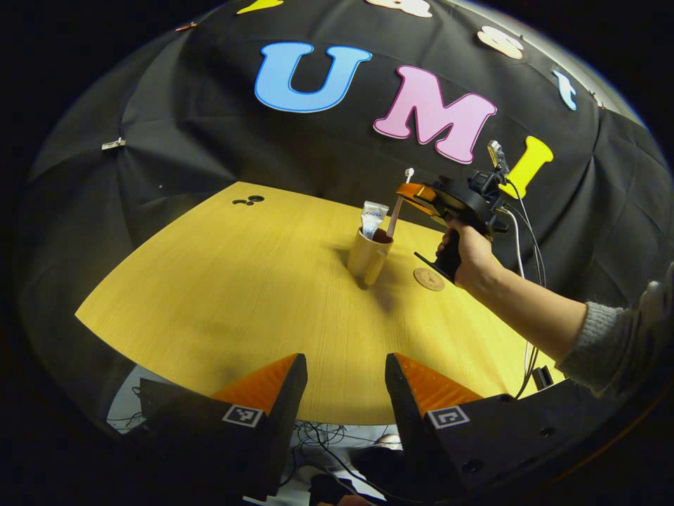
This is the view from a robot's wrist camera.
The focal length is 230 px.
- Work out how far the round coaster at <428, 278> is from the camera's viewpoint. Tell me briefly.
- Roughly 54.0 centimeters from the viewpoint.
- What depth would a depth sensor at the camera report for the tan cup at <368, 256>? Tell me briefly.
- That's 44.8 centimeters.
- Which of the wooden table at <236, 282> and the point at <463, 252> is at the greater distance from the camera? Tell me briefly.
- The wooden table at <236, 282> sits farther back.
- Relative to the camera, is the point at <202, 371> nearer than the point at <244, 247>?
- yes
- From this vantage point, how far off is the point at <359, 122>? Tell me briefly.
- About 56.2 centimeters from the camera.
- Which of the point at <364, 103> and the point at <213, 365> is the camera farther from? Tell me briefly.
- I think the point at <364, 103>.
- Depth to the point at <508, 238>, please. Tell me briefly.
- Around 78.5 centimeters.
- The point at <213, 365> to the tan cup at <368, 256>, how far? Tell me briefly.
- ~35.5 centimeters
